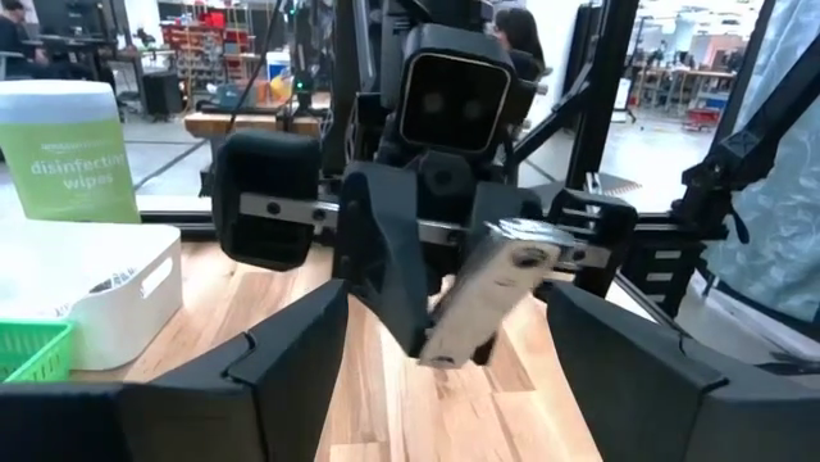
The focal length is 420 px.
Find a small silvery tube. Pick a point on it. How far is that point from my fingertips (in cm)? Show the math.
Where the fingertips would meet: pixel (451, 307), depth ≈ 11.0 cm
Small silvery tube: pixel (510, 262), depth ≈ 9.7 cm
Forward = object depth − fingertip depth = 9.7 − 11.0 = -1.3 cm
Right of the fingertips ≈ 1.3 cm
Down from the fingertips ≈ -1.3 cm
Total distance = √(forward² + right² + down²) = √((-1.3)² + 1.3² + (-1.3)²) = 2.3 cm
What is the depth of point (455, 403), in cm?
34.8
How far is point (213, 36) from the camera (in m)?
3.580
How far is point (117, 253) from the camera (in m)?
0.445
